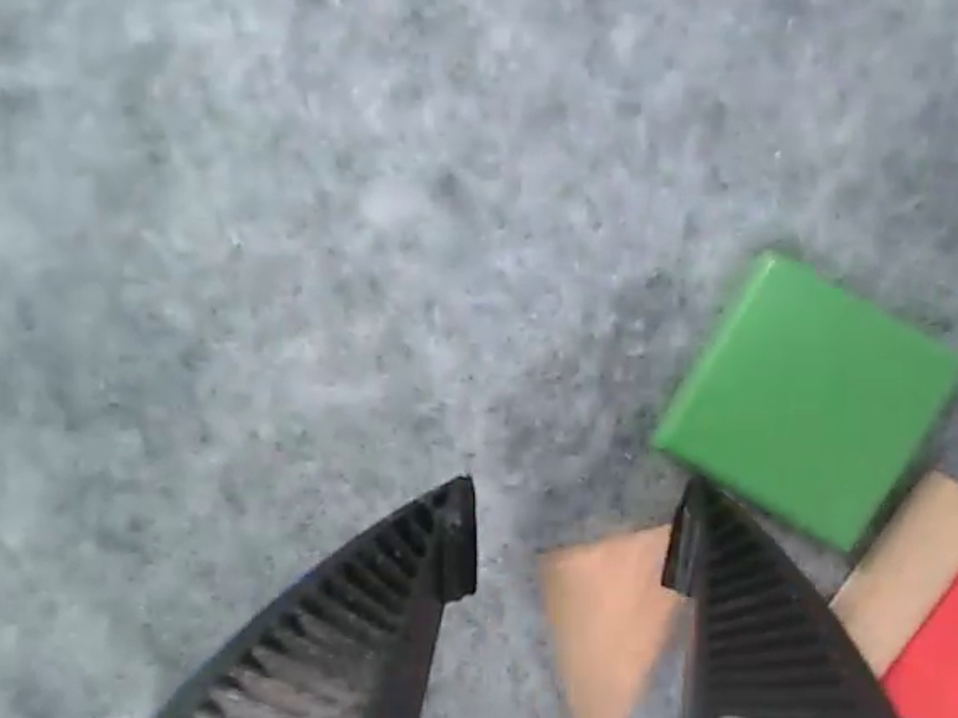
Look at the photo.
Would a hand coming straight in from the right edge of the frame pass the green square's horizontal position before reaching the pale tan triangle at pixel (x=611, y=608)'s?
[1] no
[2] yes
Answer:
[2]
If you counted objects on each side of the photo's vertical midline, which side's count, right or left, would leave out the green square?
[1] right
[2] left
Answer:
[2]
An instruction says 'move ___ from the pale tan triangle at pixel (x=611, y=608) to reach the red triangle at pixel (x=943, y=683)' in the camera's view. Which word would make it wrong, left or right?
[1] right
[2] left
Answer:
[2]
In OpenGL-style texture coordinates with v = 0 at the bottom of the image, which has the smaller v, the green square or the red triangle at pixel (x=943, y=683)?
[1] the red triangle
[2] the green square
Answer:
[1]
